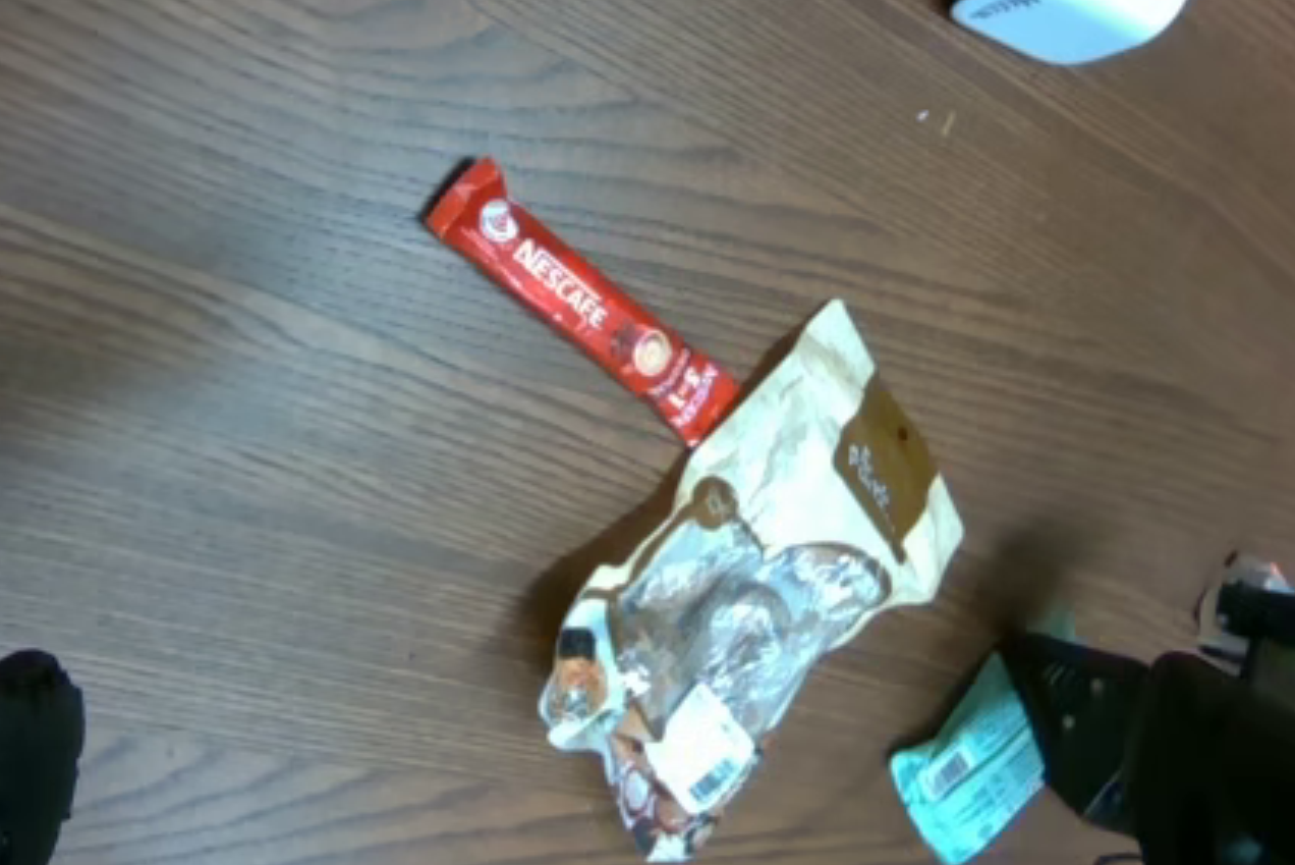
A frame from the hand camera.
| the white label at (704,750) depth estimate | 42 cm |
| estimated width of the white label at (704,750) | 4 cm |
